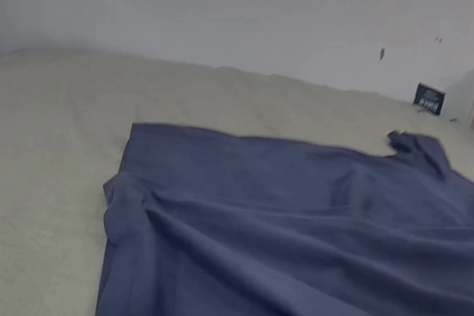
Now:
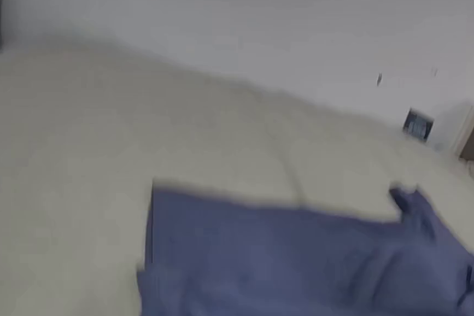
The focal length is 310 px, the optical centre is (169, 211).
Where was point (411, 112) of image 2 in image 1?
[421, 87]
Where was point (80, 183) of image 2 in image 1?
out of view
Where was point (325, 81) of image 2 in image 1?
[322, 61]
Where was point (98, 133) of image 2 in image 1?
[37, 135]
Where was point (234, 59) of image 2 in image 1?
[220, 48]
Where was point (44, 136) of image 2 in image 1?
out of view
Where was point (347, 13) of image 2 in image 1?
out of view
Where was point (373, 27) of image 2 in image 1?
out of view
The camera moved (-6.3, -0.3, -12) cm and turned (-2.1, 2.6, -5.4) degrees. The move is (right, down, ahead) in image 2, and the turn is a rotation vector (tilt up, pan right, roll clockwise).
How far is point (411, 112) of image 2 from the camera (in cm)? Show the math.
Match in image 1: (421, 87)
Lens distortion: too large to triangulate
Estimated depth ≈ 109.0 cm
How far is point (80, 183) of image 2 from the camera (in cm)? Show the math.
Match in image 1: out of view, so can't triangulate
Estimated depth ≈ 37.2 cm
